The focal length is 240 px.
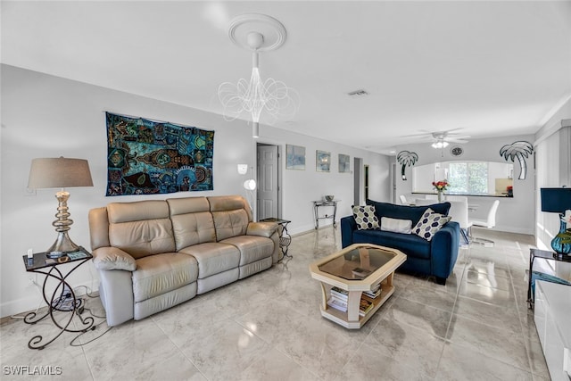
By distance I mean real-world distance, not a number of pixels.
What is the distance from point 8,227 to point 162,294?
1.61 meters

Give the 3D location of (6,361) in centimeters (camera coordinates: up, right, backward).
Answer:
(-126, -205, -178)

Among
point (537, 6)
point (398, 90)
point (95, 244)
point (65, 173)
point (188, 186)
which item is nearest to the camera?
point (537, 6)

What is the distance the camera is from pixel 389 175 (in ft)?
36.0

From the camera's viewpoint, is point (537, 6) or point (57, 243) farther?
point (57, 243)

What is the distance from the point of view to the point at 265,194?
18.0ft

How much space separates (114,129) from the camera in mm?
2932

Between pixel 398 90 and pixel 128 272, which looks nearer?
pixel 128 272

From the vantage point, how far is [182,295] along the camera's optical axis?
2.51 meters

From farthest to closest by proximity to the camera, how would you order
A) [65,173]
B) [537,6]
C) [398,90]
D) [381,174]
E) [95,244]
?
[381,174], [398,90], [95,244], [65,173], [537,6]

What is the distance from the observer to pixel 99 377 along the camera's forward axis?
1629 millimetres

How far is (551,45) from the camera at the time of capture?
6.35 feet

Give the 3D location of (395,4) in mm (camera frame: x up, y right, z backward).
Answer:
(1139, 676, -1487)

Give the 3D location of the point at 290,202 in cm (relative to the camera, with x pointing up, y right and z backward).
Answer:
(-28, 11, -546)

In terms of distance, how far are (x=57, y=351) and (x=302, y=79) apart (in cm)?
325

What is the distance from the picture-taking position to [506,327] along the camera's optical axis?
6.90ft

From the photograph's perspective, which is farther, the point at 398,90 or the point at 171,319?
the point at 398,90

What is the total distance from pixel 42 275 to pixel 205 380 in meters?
2.20

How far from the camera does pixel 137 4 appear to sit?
59.6 inches

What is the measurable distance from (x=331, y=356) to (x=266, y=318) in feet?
2.37

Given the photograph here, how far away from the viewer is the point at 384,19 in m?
1.63

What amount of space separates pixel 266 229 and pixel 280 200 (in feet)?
6.07

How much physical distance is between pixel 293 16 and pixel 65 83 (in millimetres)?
2615
